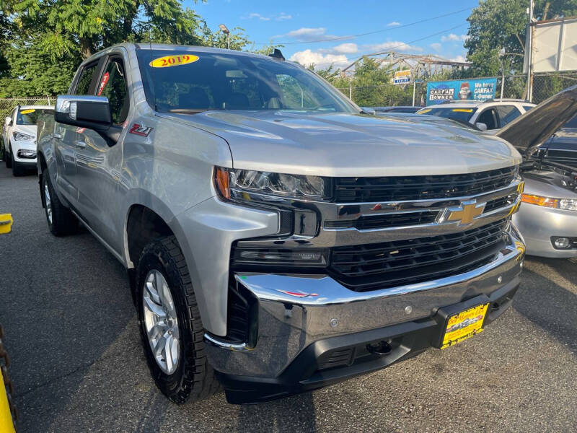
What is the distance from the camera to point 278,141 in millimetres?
1925

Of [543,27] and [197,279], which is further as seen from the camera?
[543,27]

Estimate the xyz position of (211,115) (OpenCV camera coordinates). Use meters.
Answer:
(-0.40, -0.52, 2.47)

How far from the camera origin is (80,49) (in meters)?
18.4

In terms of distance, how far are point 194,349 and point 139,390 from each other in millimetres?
679

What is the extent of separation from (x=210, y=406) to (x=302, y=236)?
109 cm

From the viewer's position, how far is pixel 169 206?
6.81 feet

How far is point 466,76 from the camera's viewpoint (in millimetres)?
48000

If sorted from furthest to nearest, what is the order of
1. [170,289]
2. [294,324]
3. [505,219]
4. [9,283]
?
[9,283]
[505,219]
[170,289]
[294,324]

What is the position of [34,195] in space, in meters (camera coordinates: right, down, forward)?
(-4.43, -0.37, 8.32)

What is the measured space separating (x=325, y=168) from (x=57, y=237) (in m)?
4.43

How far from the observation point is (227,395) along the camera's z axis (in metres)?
1.93

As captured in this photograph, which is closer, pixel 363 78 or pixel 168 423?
pixel 168 423

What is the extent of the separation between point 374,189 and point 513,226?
131 cm

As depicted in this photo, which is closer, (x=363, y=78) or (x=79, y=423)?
(x=79, y=423)

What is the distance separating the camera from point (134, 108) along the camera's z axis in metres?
2.74

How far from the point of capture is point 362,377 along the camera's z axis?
2600 millimetres

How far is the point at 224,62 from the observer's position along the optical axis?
3350 mm

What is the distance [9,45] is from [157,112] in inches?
818

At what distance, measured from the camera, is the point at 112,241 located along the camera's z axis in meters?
2.98

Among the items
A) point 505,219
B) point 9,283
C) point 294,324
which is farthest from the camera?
point 9,283

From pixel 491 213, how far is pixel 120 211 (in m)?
1.98

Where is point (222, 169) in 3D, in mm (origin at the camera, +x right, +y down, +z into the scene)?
(-257, -181, 1857)
